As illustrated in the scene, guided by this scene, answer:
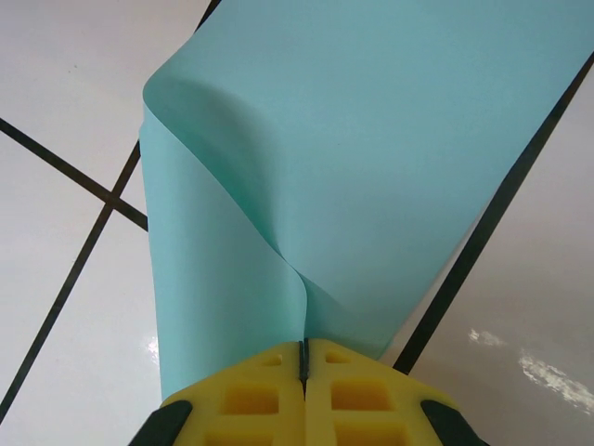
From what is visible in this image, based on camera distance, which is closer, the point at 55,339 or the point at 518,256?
the point at 518,256

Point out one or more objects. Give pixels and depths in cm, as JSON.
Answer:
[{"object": "sheet", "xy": [371, 139], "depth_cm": 9.6}]

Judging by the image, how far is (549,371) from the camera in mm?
81

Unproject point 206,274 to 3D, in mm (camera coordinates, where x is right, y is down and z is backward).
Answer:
(-24, 13, -97)

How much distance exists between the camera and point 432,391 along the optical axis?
6.5 centimetres

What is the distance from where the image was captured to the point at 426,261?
9.0 centimetres

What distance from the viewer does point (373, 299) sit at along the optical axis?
9.2 centimetres

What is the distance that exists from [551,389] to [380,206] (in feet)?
0.182

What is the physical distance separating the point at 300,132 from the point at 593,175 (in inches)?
2.76

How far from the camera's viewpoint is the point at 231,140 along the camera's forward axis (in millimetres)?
105

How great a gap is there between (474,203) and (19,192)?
0.484ft

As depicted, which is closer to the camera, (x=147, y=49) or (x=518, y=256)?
(x=518, y=256)

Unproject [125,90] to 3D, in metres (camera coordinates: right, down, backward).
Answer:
(-0.056, -0.045, -0.120)

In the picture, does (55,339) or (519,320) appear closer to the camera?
(519,320)

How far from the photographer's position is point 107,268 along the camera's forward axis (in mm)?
116

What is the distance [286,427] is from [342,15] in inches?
3.99

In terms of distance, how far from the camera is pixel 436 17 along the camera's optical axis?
0.094 metres

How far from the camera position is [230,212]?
99mm
